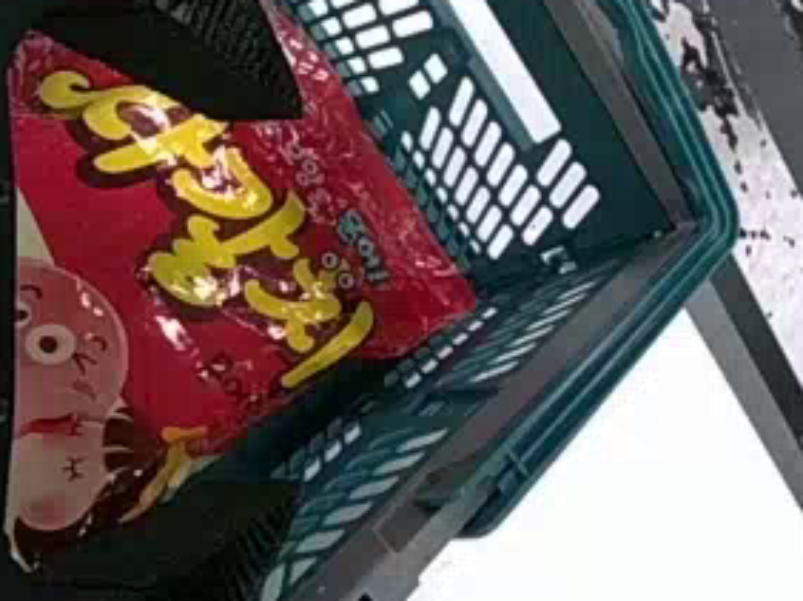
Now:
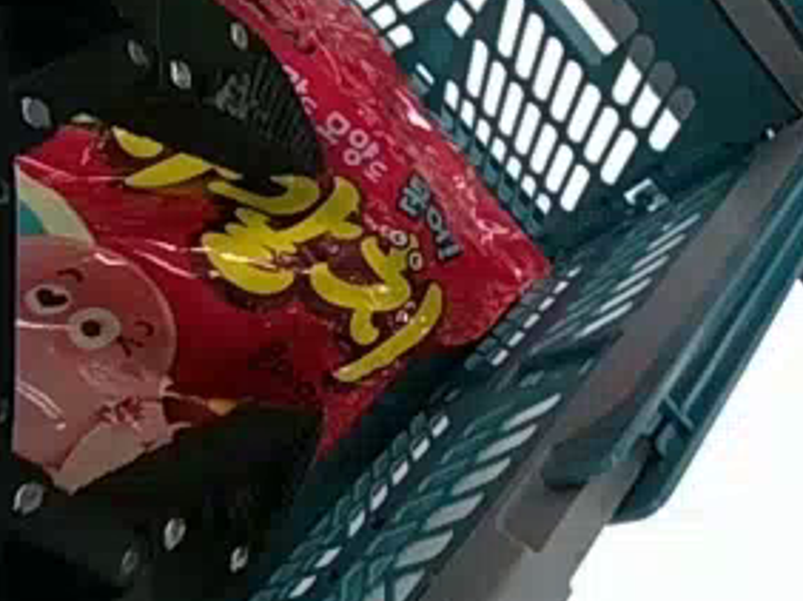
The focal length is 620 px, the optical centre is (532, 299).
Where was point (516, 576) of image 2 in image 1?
[380, 568]
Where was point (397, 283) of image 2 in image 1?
[327, 299]
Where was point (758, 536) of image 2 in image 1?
[628, 555]
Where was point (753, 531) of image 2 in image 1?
[624, 549]
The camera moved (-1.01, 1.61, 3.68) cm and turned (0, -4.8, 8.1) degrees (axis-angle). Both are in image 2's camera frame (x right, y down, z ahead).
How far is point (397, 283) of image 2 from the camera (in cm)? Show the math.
In image 1: (327, 299)
Lens distortion: small
With the camera's turn undone = (327, 299) rotated by (0, 4.8, -8.1) degrees = (385, 324)
Parallax in y = 324 − 283 = 41 px
Pixels from centre = 324 − 299 = 25 px
Depth = (focal length × move down − pixels from centre × move ahead) ÷ parallax = (620 × 1.61 − 25 × 3.68) ÷ 41 = (998.2 − 92) ÷ 41 = 906.2 ÷ 41 = 22.1 cm
